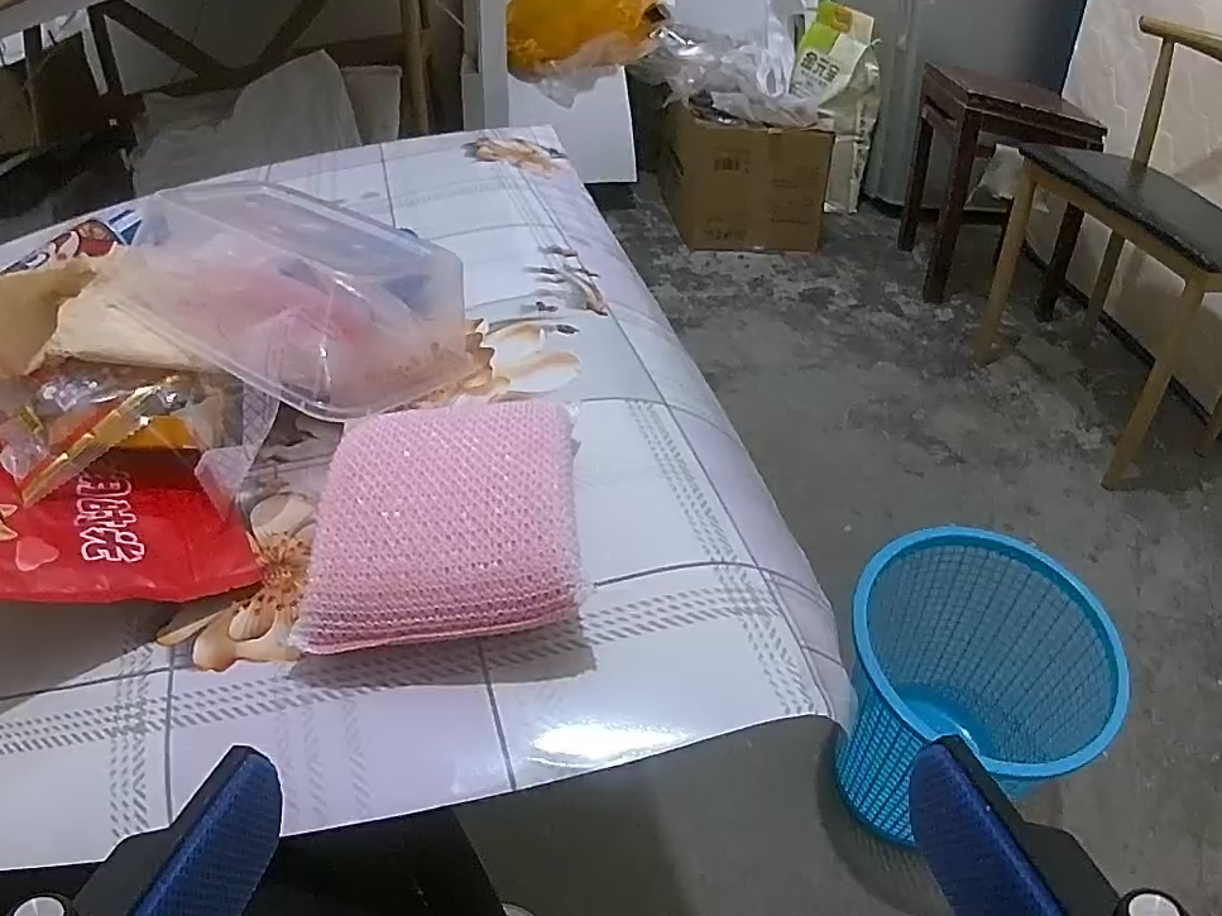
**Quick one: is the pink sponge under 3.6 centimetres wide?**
no

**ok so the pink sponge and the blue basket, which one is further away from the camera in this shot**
the blue basket

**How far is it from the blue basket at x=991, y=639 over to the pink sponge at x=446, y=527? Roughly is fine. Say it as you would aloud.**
sixty centimetres

